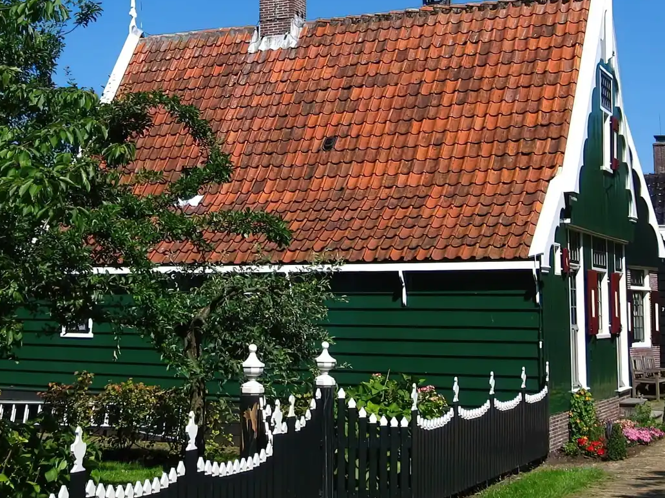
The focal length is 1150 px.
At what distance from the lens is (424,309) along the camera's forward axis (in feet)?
55.4

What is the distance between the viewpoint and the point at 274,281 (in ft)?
44.5

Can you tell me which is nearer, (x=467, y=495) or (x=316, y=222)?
(x=467, y=495)

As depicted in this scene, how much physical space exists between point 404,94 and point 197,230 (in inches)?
318

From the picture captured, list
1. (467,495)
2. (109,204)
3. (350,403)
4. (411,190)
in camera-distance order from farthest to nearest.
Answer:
(411,190) > (467,495) > (350,403) > (109,204)

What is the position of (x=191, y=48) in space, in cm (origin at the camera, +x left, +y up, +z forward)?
(276, 393, 2221)

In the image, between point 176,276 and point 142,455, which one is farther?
point 142,455

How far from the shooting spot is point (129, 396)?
16.7 metres

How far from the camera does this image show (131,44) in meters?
22.6

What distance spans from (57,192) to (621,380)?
695 inches

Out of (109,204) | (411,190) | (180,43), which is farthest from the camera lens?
(180,43)

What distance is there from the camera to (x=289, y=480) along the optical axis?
1030cm

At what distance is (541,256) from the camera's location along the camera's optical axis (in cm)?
1604

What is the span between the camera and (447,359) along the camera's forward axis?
16.9 meters

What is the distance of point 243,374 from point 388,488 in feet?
6.65

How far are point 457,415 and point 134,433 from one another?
18.7ft

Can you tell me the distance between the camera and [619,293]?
74.8 ft

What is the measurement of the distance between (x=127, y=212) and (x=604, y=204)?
12186 millimetres

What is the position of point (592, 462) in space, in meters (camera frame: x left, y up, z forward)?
(-3.72, -3.06, 17.01)

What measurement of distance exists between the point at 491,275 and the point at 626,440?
3.59 metres

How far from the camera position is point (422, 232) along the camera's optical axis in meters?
16.9

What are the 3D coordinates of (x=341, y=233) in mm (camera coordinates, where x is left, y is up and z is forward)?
(-137, 242, 17445)

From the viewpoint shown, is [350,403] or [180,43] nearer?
[350,403]
